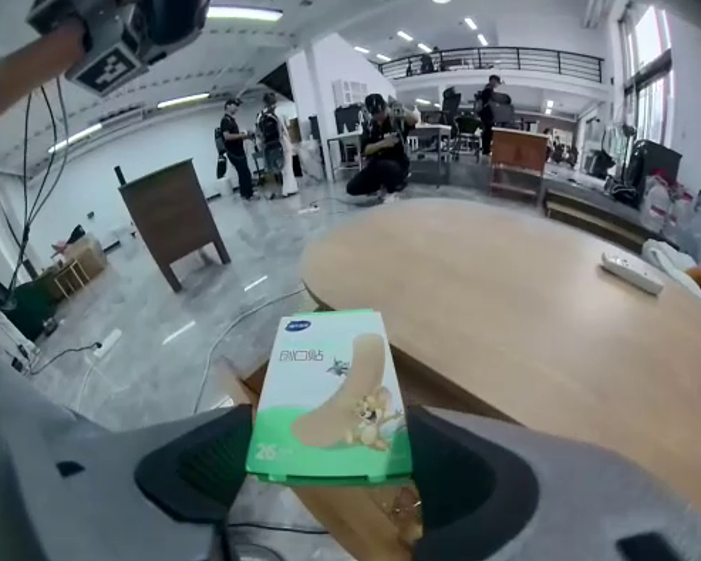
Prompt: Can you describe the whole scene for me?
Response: A gripper holds a small white and green box with a cartoon mouse on it, next to a pale rounded table. Behind it is a large, bright indoor space with a shiny grey floor, several people in dark clothes, and desks. An upper level with a railing runs along the back.

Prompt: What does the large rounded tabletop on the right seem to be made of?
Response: It seems to be made of light-coloured wood or a wood-look laminate.

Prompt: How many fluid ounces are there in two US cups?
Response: Two US cups hold 16 US fluid ounces.

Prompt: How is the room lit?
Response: Brightly, by ceiling lights and window daylight.

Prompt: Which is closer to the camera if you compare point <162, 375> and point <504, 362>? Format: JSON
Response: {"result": "point <504, 362>"}

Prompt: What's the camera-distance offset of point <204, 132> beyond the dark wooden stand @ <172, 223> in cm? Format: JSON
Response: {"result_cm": 321.7}

